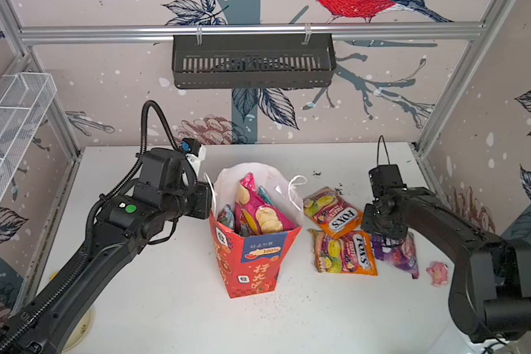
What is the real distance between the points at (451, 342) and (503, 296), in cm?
12.1
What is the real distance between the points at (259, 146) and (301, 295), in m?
0.537
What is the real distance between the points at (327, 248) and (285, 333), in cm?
24.4
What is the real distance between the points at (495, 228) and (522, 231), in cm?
9.8
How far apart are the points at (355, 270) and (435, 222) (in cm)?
36.8
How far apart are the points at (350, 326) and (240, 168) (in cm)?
45.4
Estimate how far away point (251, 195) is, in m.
0.842
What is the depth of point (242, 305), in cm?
89.1
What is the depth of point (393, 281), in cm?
92.7
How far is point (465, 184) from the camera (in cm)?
105.5
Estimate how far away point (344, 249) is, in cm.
95.1
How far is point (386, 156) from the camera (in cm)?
87.8
